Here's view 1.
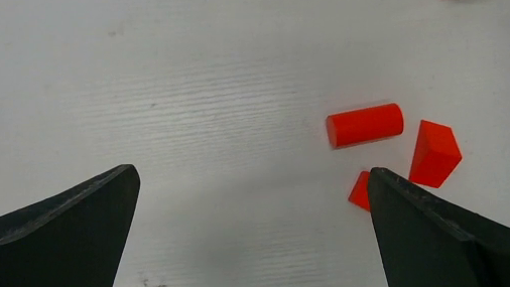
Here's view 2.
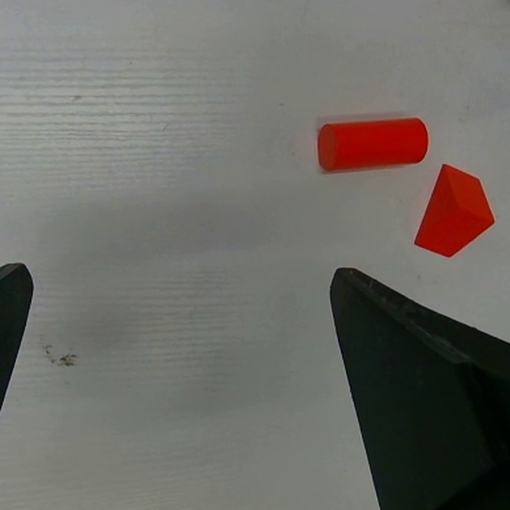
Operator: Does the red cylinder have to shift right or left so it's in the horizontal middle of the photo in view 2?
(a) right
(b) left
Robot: b
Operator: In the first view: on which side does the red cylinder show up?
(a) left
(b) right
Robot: b
